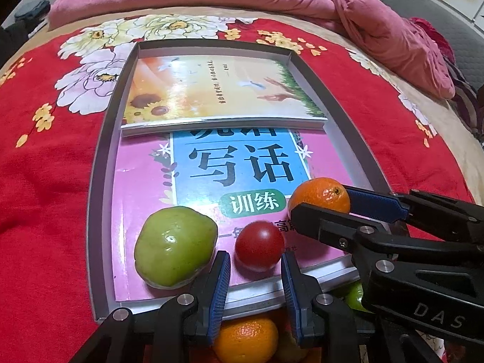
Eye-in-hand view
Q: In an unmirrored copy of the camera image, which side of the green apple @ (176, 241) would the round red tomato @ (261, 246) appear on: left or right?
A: right
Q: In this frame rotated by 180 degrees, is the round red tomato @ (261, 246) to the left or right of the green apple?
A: left
